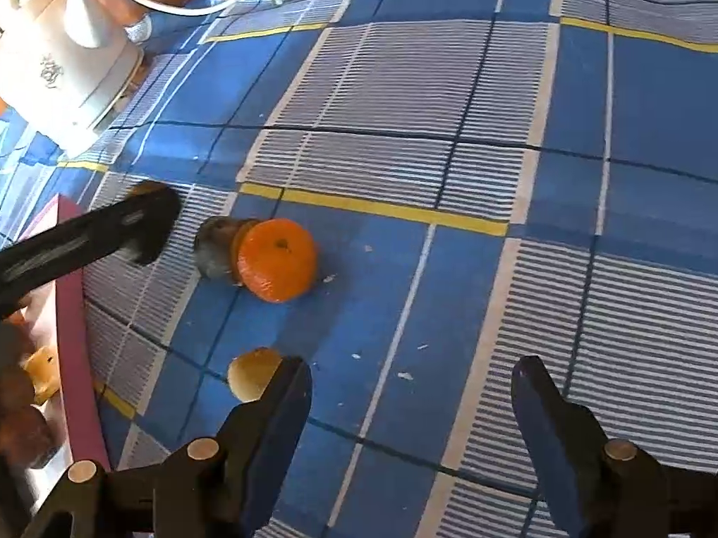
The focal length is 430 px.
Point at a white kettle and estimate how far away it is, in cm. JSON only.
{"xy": [65, 62], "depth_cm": 29.1}
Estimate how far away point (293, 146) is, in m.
0.255
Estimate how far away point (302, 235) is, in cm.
19.7
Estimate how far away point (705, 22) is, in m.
0.212
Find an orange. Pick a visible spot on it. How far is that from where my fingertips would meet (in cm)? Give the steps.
Where the fingertips would meet: at (414, 366), depth: about 12.9 cm
Orange: at (276, 256), depth: about 18.8 cm
Ahead = object depth - fingertip depth = 18.8 - 12.9 = 5.9 cm
Right of the fingertips: about -6.1 cm
Down from the fingertips: about -3.2 cm
Distance = sqrt(ahead^2 + right^2 + down^2) = sqrt(5.9^2 + (-6.1)^2 + (-3.2)^2) = 9.1 cm
